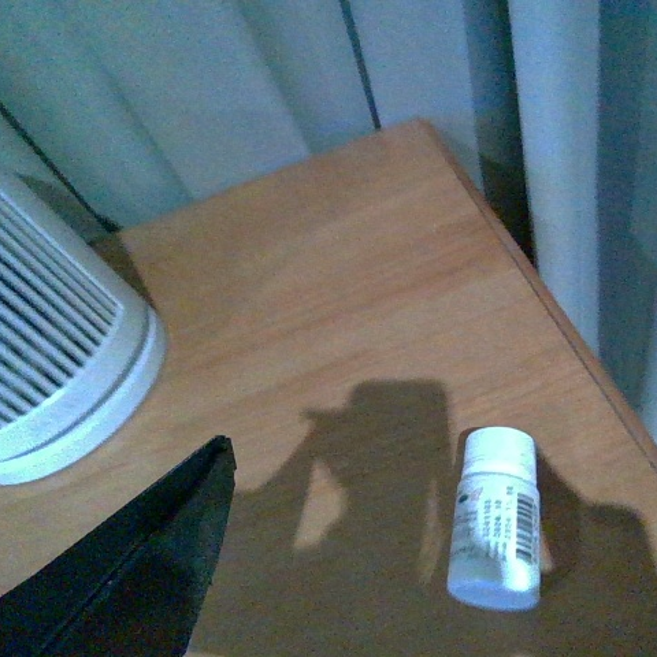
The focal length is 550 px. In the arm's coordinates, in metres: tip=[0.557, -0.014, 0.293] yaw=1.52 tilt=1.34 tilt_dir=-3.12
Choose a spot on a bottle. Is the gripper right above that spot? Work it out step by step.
Bottle: pixel (497, 531)
Going straight down, the gripper lands at: (529, 650)
Offset right in the picture ≈ -0.002 m
Offset up in the picture ≈ 0.026 m
Picture right, in the arm's axes = (cos(yaw), sin(yaw)) = (cos(1.52), sin(1.52)) = (0.051, 0.999)
Picture up, in the arm's axes = (-sin(yaw), cos(yaw)) = (-0.999, 0.051)
Move = offset right × picture right + offset up × picture up = -0.002 × (0.051, 0.999) + 0.026 × (-0.999, 0.051) = (-0.026, -0.001) m
Goal = tip + move = (0.557, -0.014) + (-0.026, -0.001) = (0.531, -0.015) m
Length of the move = √((-0.026)² + (-0.001)²) = 0.026 m
Lined up (within 0.02 m)? 0.026 ≥ 0.02, so no
